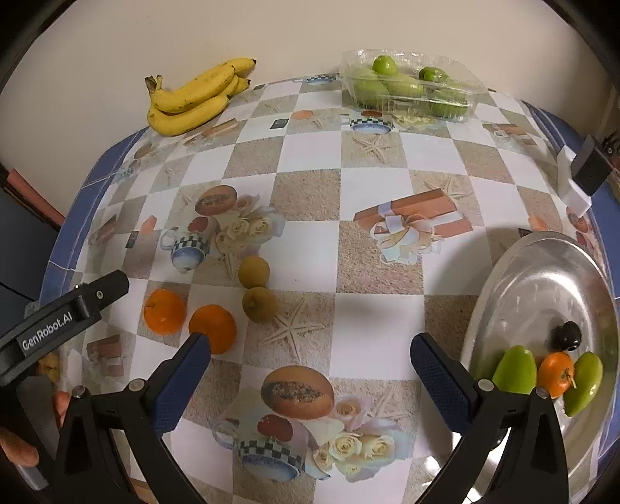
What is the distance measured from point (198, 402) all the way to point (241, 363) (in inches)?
2.23

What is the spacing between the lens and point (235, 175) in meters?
0.244

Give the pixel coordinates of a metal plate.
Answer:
(543, 271)

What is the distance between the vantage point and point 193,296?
19.9 centimetres

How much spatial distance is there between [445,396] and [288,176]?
0.734ft

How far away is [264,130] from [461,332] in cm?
30.9

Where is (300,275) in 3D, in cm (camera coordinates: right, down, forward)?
(-0.7, 0.7, 18.6)

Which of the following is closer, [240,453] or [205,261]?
[240,453]

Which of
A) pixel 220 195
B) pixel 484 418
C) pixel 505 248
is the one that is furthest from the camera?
pixel 220 195

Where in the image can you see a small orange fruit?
[556,373]

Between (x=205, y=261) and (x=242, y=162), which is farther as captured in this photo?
(x=242, y=162)

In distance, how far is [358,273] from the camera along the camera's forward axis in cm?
17.8

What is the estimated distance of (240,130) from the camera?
28.1 cm

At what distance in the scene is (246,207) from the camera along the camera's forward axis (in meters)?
0.223

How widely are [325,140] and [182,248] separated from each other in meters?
0.193

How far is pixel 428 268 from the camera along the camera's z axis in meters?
0.167

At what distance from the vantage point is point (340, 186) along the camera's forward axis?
21.0 cm

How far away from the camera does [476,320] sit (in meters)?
0.117

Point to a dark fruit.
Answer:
(568,334)

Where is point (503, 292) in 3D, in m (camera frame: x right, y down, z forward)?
(0.151, 0.020, 0.138)
